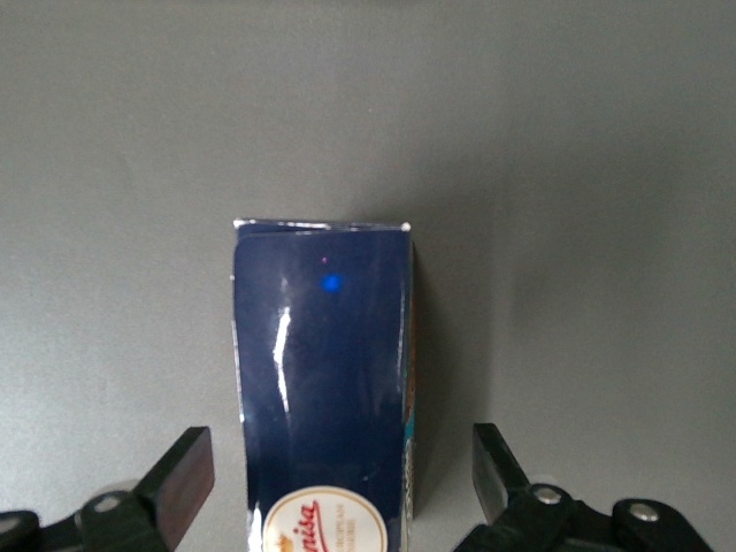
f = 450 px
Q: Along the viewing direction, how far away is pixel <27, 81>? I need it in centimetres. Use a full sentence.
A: The distance between the lens and pixel <27, 81> is 21.5 cm.
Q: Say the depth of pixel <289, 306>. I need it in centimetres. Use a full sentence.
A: Along the camera's viewing axis, pixel <289, 306> is 10.3 cm out.
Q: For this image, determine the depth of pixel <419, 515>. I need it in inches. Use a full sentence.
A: Measured from the camera, pixel <419, 515> is 8.8 in away.
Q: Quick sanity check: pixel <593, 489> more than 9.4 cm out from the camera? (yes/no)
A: yes
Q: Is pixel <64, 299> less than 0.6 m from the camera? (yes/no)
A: yes
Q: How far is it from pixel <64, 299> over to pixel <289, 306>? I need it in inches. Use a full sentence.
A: The vector from pixel <64, 299> to pixel <289, 306> has a length of 7.2 in.
